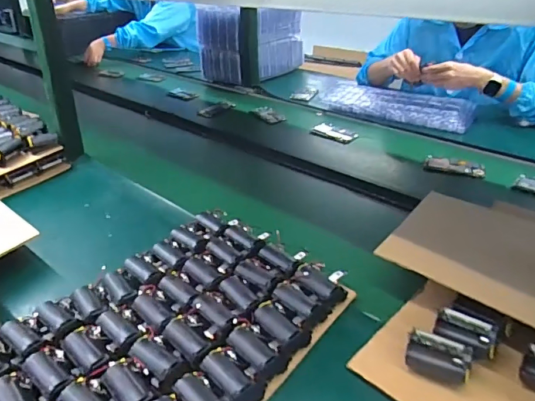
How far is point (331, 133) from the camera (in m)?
1.228
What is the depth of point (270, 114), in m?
1.377
